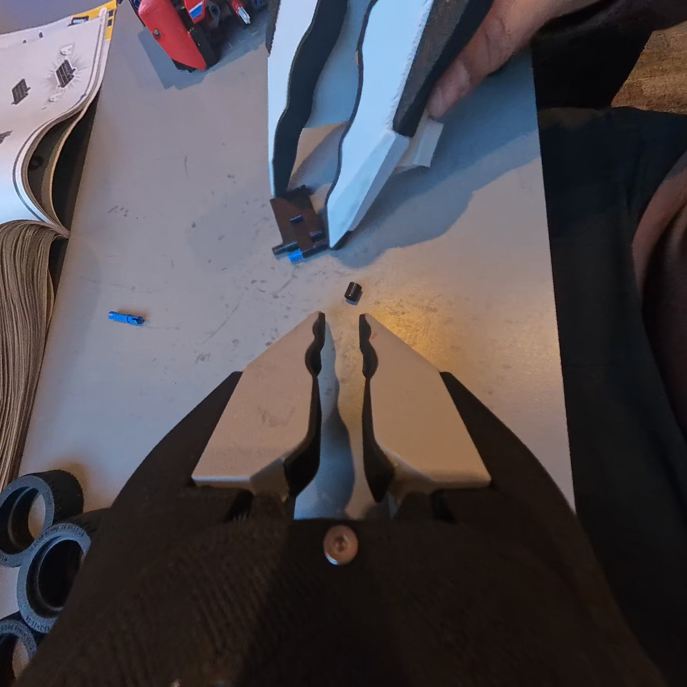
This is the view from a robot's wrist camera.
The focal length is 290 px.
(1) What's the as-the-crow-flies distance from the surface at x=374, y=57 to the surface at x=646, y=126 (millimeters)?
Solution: I'd say 281 mm.
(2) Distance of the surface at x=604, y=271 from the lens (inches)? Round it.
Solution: About 8 in from the camera.
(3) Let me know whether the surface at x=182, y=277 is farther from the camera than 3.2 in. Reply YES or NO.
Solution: YES
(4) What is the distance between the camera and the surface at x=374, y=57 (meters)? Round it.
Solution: The camera is 0.11 m from the surface at x=374, y=57.
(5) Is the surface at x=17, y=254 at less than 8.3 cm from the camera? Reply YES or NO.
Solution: NO
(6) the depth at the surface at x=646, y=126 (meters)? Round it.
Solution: It's about 0.24 m away.
